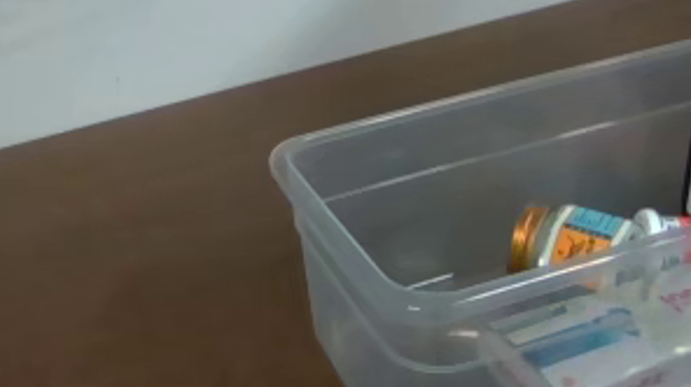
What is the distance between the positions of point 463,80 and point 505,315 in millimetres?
418

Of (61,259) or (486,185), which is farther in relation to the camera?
(61,259)

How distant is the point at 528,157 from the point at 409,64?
0.315 metres

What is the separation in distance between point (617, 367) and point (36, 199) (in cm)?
38.5

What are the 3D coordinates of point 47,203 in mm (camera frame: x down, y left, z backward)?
(8, 208, -505)

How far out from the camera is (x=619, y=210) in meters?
0.432

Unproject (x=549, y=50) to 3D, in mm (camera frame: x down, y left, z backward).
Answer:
(-125, -173, -695)

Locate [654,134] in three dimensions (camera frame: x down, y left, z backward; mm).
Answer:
(-31, -155, -418)

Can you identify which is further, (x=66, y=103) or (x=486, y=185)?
(x=66, y=103)

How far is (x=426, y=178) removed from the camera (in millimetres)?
368

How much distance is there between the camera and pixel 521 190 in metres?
0.398

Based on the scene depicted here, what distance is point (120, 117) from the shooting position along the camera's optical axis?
62.5cm

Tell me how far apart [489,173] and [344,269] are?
139mm

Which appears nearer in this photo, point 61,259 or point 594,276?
point 594,276

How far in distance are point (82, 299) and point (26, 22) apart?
10.22 inches

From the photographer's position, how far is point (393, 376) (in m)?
0.280

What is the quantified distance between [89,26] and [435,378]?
1.439ft

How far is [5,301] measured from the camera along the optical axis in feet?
1.352

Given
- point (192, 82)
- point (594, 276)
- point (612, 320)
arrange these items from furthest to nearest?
1. point (192, 82)
2. point (612, 320)
3. point (594, 276)

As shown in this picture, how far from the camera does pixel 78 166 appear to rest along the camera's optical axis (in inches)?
21.74

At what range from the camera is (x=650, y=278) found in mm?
288

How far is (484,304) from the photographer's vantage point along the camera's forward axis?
0.247 meters

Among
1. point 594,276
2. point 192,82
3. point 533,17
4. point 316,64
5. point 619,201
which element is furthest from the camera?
point 533,17
